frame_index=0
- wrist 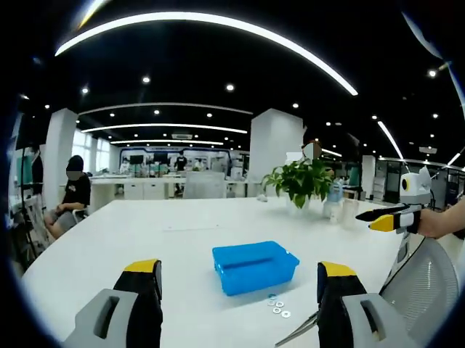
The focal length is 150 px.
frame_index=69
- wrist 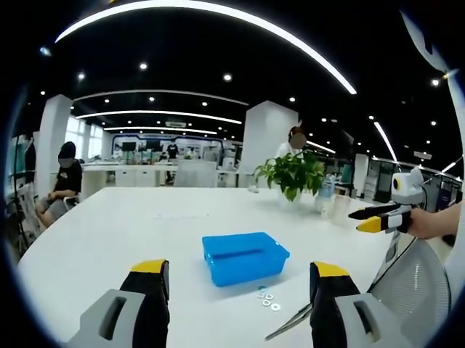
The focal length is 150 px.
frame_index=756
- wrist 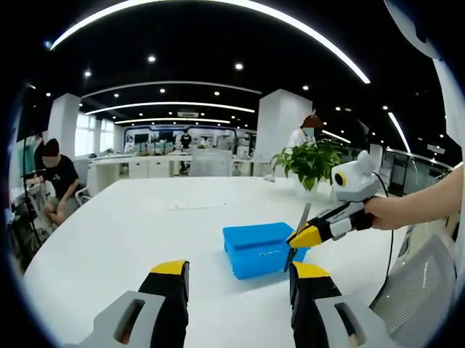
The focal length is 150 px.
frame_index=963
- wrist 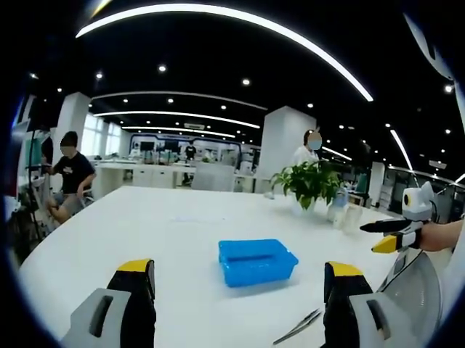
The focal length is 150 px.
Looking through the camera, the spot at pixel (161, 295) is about 20.3 centimetres away.
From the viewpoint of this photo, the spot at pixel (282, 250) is 39.5 centimetres away.
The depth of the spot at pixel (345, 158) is 415.9 centimetres.
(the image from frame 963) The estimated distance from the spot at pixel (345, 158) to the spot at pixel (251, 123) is 339.9 centimetres.
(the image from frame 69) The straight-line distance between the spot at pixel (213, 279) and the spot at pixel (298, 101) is 385.4 centimetres.
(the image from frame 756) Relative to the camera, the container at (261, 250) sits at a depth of 34.7 centimetres.
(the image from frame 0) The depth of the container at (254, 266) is 34.7 centimetres.
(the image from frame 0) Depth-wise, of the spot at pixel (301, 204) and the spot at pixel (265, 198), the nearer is the spot at pixel (301, 204).
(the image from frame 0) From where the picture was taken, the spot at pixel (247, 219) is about 74.5 centimetres away.
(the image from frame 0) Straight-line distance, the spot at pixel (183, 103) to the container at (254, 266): 394.4 centimetres.
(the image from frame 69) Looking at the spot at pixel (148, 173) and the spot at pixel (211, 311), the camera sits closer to the spot at pixel (211, 311).
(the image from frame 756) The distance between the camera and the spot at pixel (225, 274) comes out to 26.6 centimetres.
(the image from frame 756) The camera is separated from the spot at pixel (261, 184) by 104.8 centimetres.
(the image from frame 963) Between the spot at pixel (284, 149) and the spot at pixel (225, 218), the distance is 284.4 centimetres.
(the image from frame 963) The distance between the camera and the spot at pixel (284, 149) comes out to 314.4 centimetres.
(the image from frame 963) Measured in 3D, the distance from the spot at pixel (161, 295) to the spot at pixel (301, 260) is 37.2 centimetres.
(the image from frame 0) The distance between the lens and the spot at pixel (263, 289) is 26.8 centimetres.
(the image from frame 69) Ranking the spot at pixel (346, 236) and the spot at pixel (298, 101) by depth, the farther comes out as the spot at pixel (298, 101).
